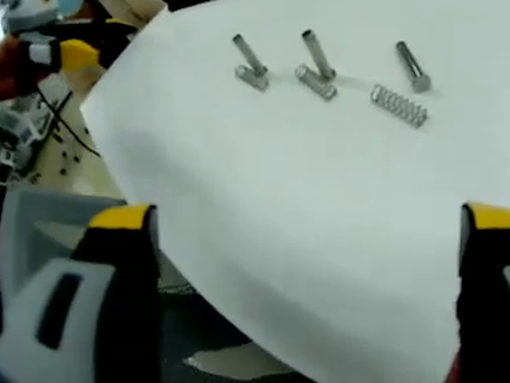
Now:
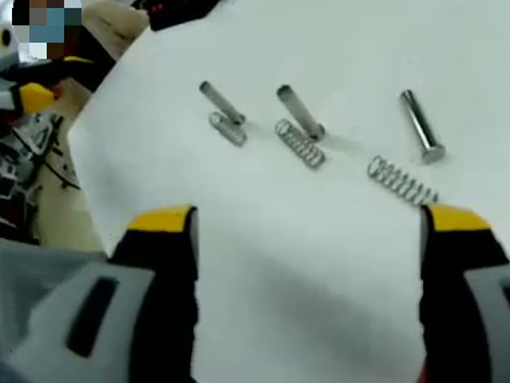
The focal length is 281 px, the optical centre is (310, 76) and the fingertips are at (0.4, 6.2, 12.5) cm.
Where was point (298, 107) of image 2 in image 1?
[317, 50]
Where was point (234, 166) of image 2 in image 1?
[257, 108]
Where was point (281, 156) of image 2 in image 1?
[299, 94]
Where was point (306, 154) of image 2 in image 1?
[321, 89]
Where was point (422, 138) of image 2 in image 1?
[413, 72]
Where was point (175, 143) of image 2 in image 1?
[200, 99]
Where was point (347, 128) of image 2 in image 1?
[354, 72]
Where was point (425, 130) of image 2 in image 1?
[416, 66]
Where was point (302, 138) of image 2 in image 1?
[318, 78]
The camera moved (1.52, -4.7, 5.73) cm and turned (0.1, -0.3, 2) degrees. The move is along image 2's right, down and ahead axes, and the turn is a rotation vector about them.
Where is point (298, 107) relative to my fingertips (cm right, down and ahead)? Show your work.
Match in image 1: (317, 50)
Lens distortion: small
Without the rotation = (317, 50) rotated by (-0.1, 0.3, -2) degrees = (318, 50)
Parallax in y = 50 - 107 = -57 px
Pixels from centre = 50 - 76 = -26 px
Depth = (focal length * move down - pixels from centre * move ahead) / parallax = (281 * (-4.7) - (-26) * 5.73) / (-57) = (-1320.7 - (-148.98)) / (-57) = -1171.72 / (-57) = 20.6 cm
Right of the camera = (x - centre x) * depth / focal length = (298 - 310) * 20.6 / 281 = -0.9 cm
Down from the camera = (y - centre y) * depth / focal length = (107 - 76) * 20.6 / 281 = 2.3 cm
From the fingertips = (right, down, depth) - fingertips = (-0.9, 2.3, 20.6) - (0.4, 6.2, 12.5) = (-1.3, -3.9, 8.1) cm
Between the fingers? no
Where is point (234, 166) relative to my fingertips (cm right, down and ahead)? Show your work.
Match in image 1: (257, 108)
Lens distortion: too large to triangulate
Depth by eye: about 23.8 cm
Right of the camera: about -6.8 cm
Down from the camera: about 8.1 cm
From the fingertips = (right, down, depth) - fingertips = (-6.8, 8.1, 23.8) - (0.4, 6.2, 12.5) = (-7.2, 1.9, 11.3) cm
Between the fingers? no
